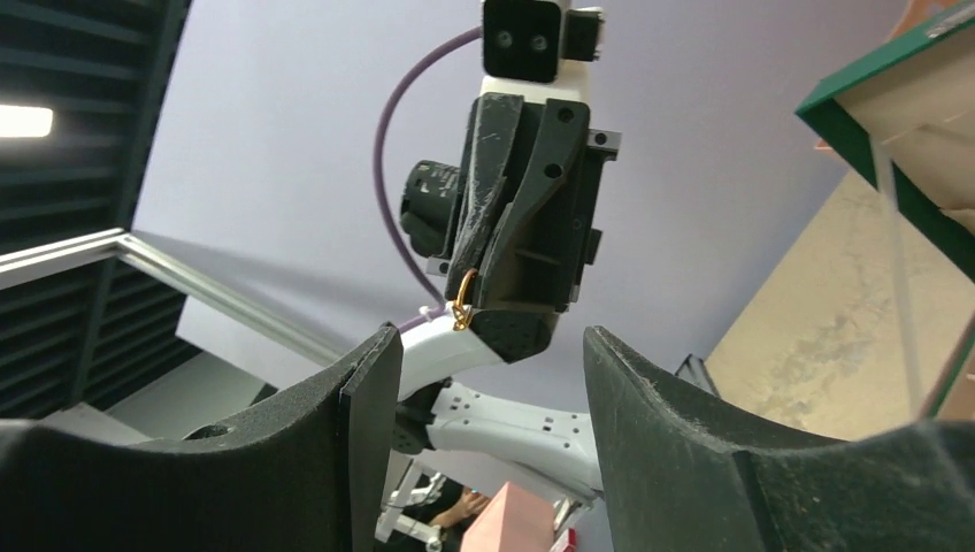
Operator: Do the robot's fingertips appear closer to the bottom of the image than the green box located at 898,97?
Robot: yes
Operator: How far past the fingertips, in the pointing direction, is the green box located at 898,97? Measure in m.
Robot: about 0.164 metres
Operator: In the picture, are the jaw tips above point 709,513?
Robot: yes
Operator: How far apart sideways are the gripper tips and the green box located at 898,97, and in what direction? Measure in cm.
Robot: 21.9 centimetres to the right
